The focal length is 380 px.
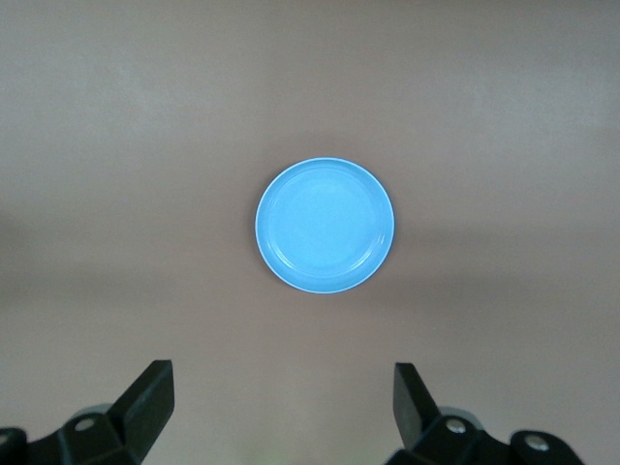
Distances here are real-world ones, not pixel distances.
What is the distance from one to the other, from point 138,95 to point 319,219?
0.991 feet

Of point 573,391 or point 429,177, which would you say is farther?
point 573,391

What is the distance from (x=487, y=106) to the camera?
526 mm

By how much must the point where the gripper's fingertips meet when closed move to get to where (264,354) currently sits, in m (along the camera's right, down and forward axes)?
(-0.065, 0.131, 0.431)

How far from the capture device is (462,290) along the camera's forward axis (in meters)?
0.58

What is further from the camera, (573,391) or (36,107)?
(573,391)

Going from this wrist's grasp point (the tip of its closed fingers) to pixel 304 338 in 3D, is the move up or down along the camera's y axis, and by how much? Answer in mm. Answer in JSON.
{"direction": "down", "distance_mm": 105}

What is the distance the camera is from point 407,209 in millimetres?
553

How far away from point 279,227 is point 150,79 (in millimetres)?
266

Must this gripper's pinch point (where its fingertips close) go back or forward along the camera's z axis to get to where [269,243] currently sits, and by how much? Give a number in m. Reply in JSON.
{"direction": "forward", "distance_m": 0.381}

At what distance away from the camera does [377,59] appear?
50.8cm

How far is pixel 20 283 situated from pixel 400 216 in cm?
57.8

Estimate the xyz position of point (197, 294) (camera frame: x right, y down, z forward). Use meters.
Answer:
(-0.176, 0.093, 0.571)

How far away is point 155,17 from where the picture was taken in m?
0.49

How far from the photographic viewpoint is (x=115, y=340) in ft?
1.91

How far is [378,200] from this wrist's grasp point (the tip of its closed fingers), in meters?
0.40

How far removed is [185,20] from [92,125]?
0.19 metres

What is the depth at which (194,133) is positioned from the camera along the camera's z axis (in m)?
0.52

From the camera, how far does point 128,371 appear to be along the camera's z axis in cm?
59.5

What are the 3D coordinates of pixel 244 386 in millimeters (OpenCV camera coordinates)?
(-110, 247, 606)

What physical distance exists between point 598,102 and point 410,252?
0.34 meters

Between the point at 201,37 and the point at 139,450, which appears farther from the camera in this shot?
the point at 201,37

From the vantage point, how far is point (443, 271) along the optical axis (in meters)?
0.57

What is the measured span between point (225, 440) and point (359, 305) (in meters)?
0.33

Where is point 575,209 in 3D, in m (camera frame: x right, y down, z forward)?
(0.397, -0.037, 0.560)

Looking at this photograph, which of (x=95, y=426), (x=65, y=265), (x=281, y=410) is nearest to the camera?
(x=95, y=426)

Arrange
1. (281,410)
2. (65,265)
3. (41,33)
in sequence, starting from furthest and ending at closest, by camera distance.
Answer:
(281,410)
(65,265)
(41,33)
